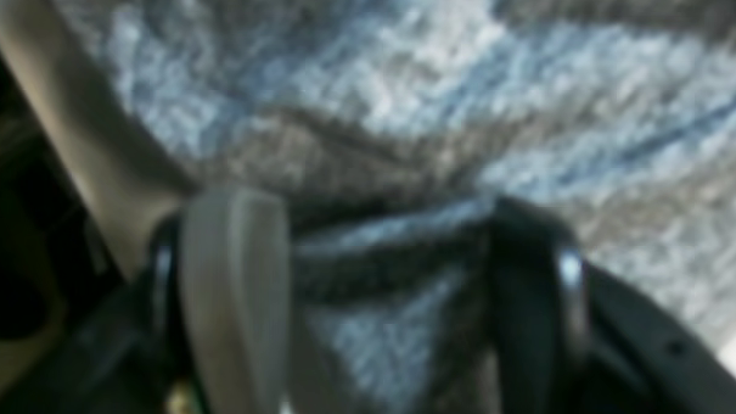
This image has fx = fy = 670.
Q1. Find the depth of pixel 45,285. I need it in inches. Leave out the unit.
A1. 42.9

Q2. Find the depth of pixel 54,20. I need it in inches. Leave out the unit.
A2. 8.4

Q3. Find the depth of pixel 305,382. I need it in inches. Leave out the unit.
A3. 6.6

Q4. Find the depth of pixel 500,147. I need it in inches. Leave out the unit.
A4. 5.1

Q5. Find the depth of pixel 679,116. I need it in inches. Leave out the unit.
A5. 5.0

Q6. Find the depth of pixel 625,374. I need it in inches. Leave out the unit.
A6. 2.9

